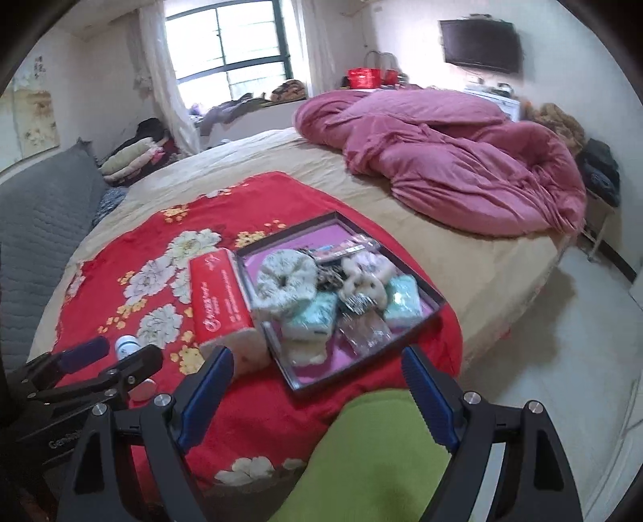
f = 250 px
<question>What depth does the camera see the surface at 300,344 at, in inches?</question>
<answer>Depth: 10.8 in.</answer>
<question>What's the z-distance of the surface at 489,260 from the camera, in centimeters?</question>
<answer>Looks like 38.9 cm.</answer>
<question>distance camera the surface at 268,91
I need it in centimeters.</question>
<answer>236.4 cm from the camera.</answer>
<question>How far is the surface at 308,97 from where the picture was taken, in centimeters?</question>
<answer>Approximately 247.9 cm.</answer>
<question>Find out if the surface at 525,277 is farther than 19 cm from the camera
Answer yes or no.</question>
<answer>Yes</answer>
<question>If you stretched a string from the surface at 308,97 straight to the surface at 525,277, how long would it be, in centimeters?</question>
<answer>Somewhere around 316.2 cm.</answer>
